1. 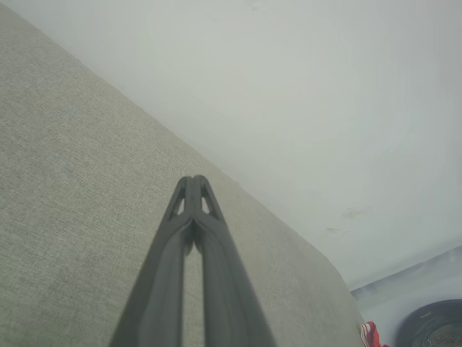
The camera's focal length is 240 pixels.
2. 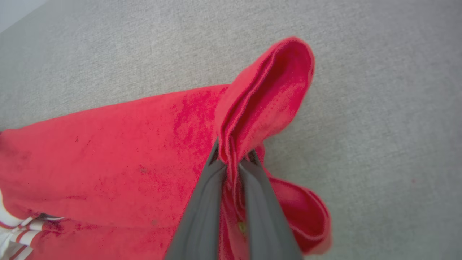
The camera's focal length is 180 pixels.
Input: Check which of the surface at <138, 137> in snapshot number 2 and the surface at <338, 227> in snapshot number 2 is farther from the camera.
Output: The surface at <138, 137> in snapshot number 2
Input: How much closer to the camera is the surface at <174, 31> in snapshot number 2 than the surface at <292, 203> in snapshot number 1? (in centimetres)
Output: 62.4 cm
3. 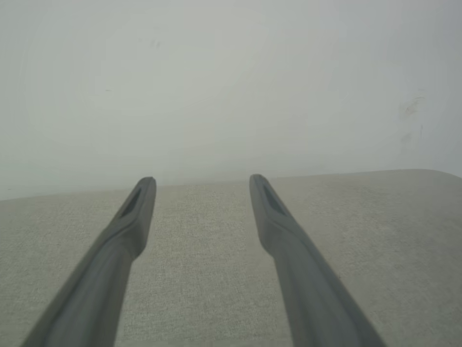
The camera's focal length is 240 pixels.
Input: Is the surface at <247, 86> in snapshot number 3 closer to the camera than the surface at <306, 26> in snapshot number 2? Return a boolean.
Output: False
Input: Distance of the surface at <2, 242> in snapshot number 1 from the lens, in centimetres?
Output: Approx. 13.2 cm
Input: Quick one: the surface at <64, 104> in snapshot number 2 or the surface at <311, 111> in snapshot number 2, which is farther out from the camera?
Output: The surface at <64, 104> in snapshot number 2
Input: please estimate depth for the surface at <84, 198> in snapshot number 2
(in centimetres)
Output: Approx. 16.0 cm
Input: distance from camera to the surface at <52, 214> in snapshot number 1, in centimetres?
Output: Approx. 16.6 cm
